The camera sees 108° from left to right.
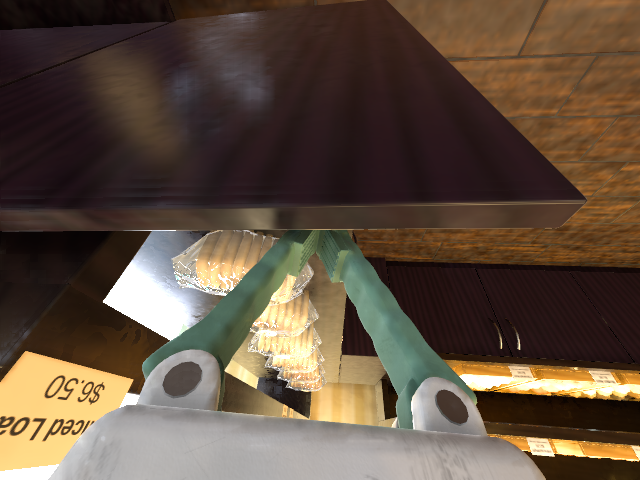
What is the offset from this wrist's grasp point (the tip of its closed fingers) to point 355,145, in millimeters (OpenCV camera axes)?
(22, -49, -41)

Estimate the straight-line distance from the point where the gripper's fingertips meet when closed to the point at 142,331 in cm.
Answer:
18.1

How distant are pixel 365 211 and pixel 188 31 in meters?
0.608

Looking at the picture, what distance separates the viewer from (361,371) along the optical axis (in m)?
1.449

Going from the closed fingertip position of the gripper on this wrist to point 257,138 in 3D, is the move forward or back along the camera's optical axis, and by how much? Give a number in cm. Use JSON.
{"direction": "back", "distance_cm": 2.6}

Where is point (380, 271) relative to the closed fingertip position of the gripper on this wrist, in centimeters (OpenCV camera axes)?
(38.3, 20.5, 129.4)

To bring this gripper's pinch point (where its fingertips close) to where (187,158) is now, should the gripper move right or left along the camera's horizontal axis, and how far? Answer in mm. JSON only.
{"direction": "left", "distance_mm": 79}

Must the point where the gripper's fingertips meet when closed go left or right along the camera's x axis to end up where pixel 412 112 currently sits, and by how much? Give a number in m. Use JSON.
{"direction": "right", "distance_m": 0.063}

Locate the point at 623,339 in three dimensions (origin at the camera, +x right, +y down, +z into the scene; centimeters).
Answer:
(150.8, 49.4, 115.6)

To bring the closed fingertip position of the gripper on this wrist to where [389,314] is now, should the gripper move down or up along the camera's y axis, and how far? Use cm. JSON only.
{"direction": "down", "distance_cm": 3.8}

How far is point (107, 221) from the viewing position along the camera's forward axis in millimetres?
124

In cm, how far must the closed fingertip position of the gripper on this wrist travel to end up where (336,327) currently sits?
77.3

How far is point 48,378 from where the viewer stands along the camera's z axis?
0.138 metres

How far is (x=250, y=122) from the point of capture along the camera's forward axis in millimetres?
167

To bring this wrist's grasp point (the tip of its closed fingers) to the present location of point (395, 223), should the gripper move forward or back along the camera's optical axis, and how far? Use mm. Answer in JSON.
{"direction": "back", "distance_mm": 65}

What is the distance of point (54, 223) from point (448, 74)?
0.968 feet

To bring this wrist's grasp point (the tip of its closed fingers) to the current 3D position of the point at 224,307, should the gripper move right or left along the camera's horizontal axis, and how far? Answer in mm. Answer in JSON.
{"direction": "left", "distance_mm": 35}

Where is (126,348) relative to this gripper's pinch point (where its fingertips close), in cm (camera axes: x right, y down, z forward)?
(-15.8, 9.5, 1.4)

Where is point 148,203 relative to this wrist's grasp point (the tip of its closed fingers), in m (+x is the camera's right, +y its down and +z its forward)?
(-0.084, -0.013, -0.061)

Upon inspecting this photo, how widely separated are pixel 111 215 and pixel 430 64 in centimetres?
27.8
